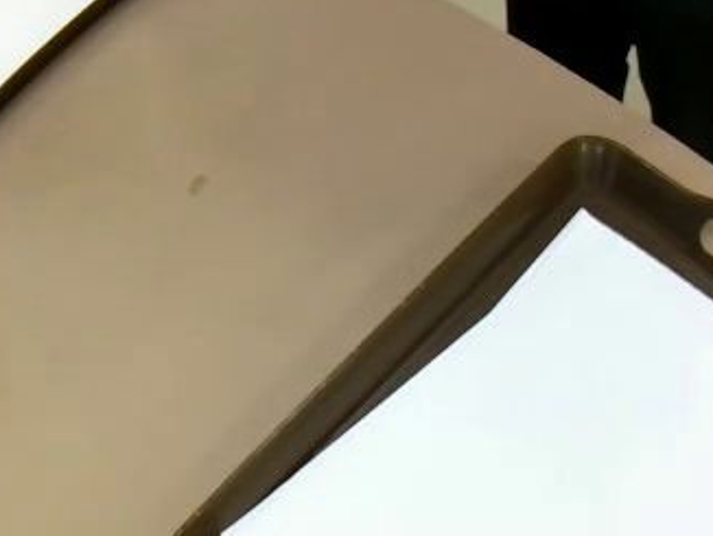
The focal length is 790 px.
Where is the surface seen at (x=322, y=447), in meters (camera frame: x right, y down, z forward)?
(-0.021, 0.108, 0.471)

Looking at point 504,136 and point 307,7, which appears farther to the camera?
point 307,7

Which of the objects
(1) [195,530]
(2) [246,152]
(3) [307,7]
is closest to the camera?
(1) [195,530]

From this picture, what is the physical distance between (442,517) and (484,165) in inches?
9.48

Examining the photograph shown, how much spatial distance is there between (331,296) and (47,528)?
25.0 centimetres

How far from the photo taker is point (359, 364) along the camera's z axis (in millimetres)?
472

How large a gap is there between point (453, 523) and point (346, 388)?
4.05 inches

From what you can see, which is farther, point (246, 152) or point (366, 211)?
point (246, 152)

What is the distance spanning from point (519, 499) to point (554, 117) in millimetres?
270

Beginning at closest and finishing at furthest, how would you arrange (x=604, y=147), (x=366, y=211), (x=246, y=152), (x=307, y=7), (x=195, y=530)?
(x=195, y=530), (x=604, y=147), (x=366, y=211), (x=246, y=152), (x=307, y=7)

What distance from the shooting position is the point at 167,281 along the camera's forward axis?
552 millimetres

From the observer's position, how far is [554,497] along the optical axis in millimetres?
430

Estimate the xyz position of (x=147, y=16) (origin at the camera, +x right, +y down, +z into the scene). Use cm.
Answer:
(-18.8, -23.3, 68.4)

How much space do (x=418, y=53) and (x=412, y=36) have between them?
2.0 centimetres

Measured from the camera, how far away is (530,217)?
0.50 m

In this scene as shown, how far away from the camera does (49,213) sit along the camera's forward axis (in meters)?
0.61

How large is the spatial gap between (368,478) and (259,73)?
0.34 m

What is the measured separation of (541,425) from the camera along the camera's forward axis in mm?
450

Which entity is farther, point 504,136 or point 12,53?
point 12,53

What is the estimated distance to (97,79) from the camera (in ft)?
2.17

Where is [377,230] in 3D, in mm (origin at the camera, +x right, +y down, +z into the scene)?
(14, -25, 535)

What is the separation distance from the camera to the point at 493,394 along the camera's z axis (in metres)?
0.47

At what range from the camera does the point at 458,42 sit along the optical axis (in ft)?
1.95
